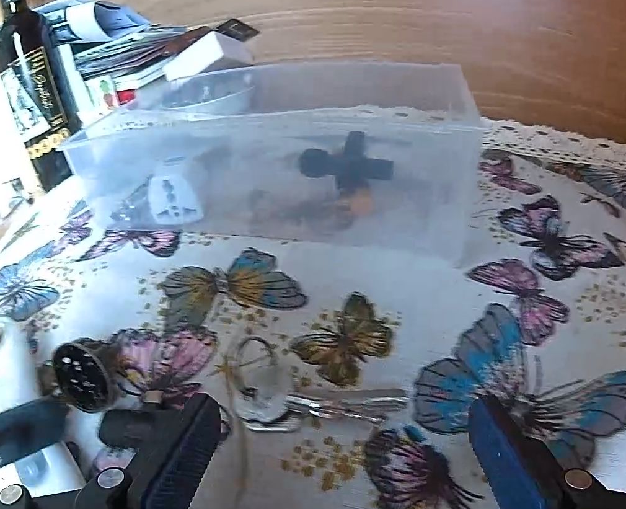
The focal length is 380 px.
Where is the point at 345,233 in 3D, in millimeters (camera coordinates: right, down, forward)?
(17, -11, 203)

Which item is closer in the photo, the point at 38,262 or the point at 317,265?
the point at 317,265

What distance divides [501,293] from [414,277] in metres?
0.04

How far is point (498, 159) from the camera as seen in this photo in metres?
0.28

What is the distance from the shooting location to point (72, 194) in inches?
12.45

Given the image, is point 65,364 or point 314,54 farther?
point 314,54

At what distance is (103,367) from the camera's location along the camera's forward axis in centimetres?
13.4

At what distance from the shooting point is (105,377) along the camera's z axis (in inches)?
5.26

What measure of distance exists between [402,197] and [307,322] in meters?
0.07

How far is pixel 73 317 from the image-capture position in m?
0.19

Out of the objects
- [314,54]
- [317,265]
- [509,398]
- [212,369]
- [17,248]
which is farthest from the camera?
[314,54]

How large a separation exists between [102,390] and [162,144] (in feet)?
0.43

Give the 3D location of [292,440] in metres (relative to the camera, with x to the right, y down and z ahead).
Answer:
(-0.008, 0.065, 0.124)

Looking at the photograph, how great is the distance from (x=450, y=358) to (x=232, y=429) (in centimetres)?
9.1

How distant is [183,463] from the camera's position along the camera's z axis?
0.255ft

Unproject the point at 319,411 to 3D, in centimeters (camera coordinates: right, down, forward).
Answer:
(0.2, 5.7, 13.3)

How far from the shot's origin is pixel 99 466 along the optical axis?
117 mm

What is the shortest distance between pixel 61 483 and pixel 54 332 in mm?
102

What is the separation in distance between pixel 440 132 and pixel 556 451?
0.13 meters

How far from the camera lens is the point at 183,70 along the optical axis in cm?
35.7

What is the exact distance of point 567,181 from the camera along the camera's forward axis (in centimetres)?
24.8

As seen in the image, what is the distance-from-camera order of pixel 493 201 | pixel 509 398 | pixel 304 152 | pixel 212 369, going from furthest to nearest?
1. pixel 493 201
2. pixel 304 152
3. pixel 212 369
4. pixel 509 398

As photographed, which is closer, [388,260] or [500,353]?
[500,353]
